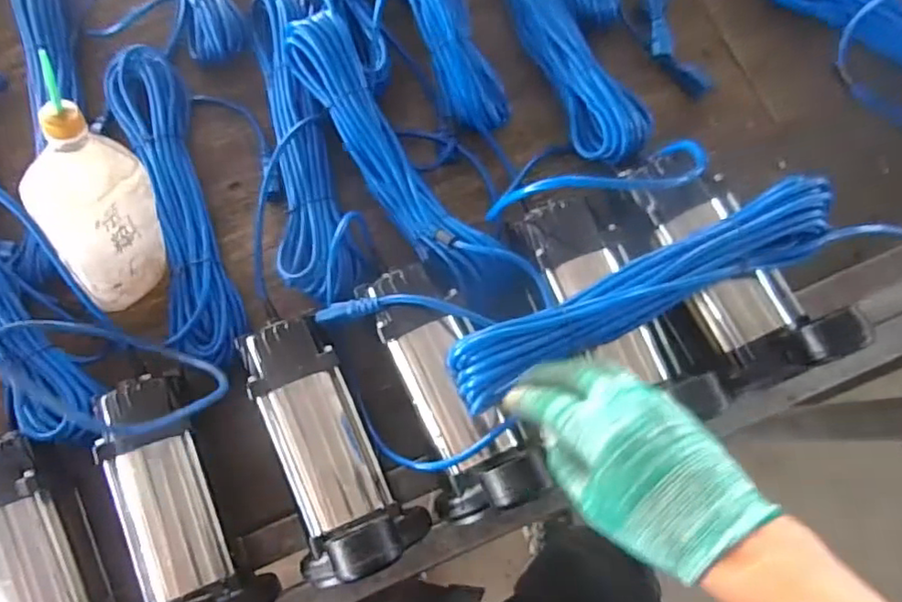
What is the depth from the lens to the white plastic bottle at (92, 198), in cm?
53.1
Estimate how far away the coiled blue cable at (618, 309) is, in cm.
51.1
